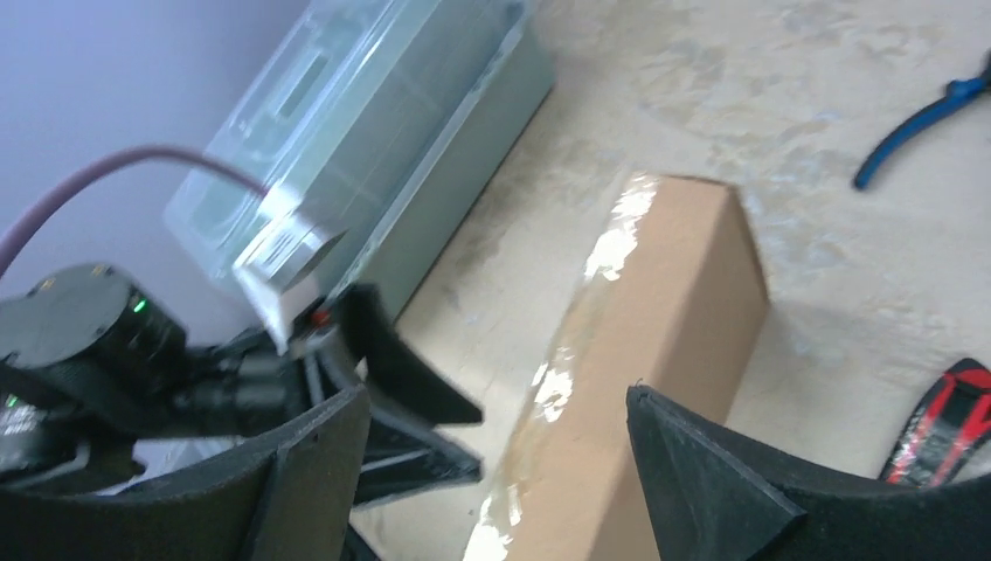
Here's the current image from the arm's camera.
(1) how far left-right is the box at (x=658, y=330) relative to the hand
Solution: For the box at (x=658, y=330): 8 centimetres to the right.
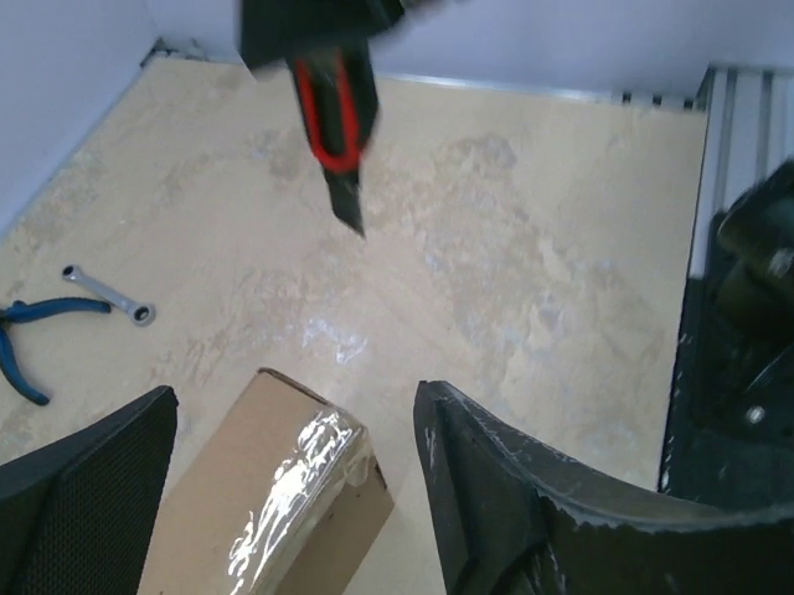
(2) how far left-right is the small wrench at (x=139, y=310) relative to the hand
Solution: For the small wrench at (x=139, y=310): 18 centimetres to the left.
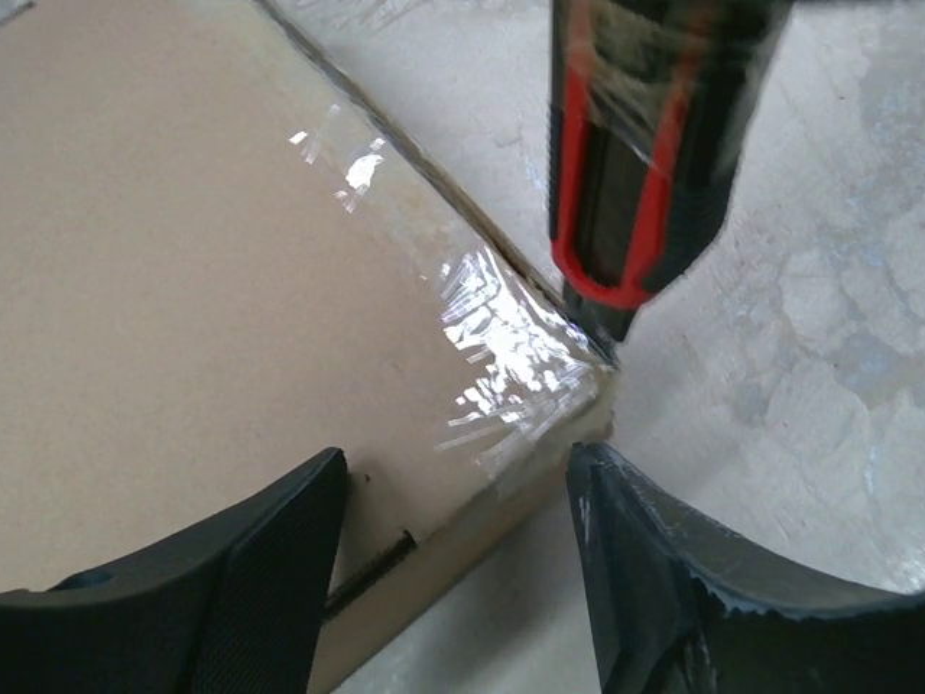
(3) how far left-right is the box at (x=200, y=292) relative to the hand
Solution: For the box at (x=200, y=292): 8 centimetres to the left.
